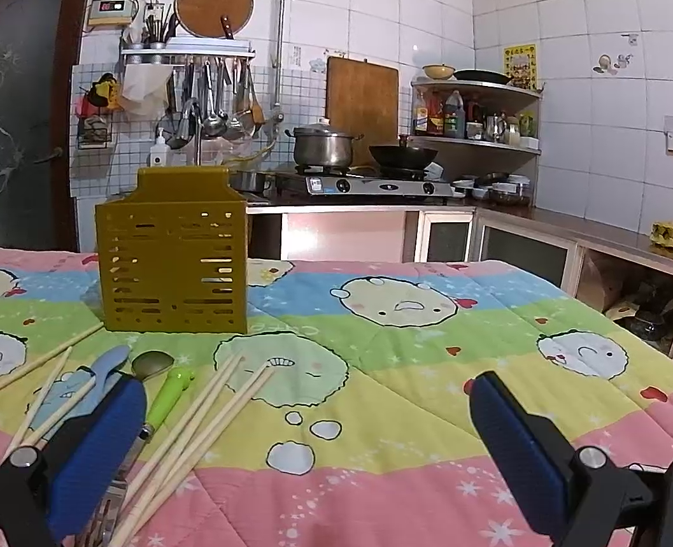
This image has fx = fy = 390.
How far off is the spot at (97, 191) from whoever took this picture? Answer in a sentence. -> Judging by eye, the spot at (97, 191) is 1.45 meters from the camera.
Distance from camera: which is greater, the spot at (381, 349) or the spot at (375, 79)? Answer in a sentence. -> Checking the spot at (381, 349) against the spot at (375, 79), the farther from the camera turns out to be the spot at (375, 79).
Tell me if the spot at (158, 92) is farther away than the spot at (224, 471). (yes/no) -> Yes
